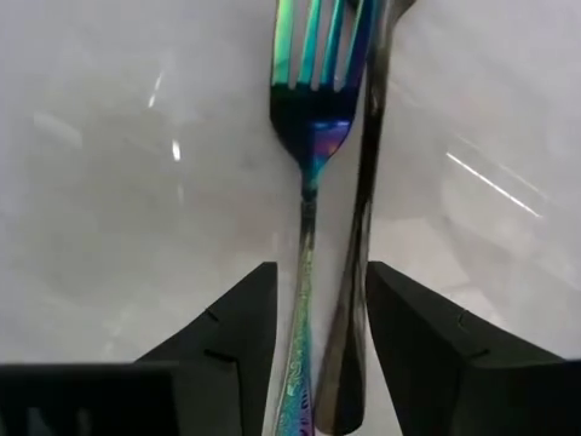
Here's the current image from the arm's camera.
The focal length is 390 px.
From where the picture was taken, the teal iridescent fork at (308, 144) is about 10.8 cm away.
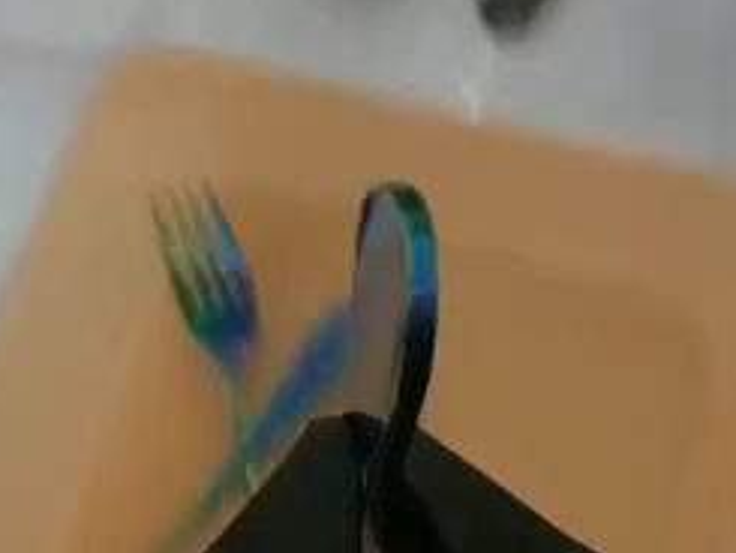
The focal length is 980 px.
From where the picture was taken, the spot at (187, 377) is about 30.1 cm away.
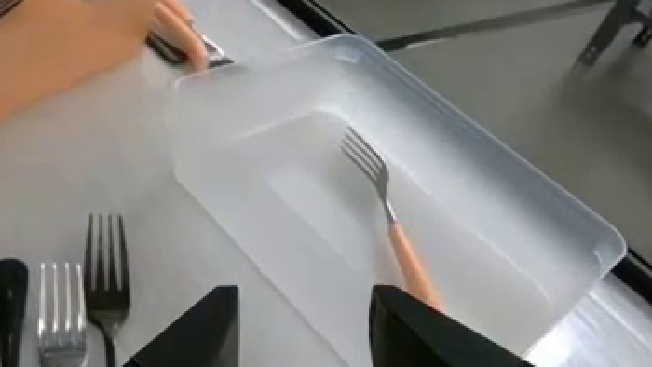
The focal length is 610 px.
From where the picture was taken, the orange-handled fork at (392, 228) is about 42.0 cm away.
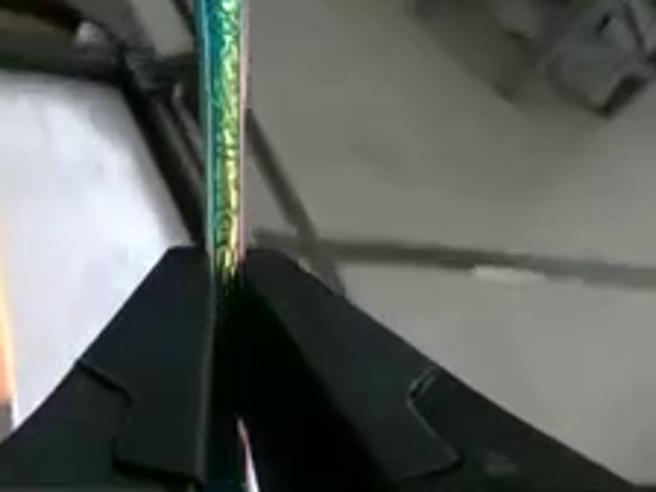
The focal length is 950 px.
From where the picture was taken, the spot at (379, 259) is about 224.8 cm away.
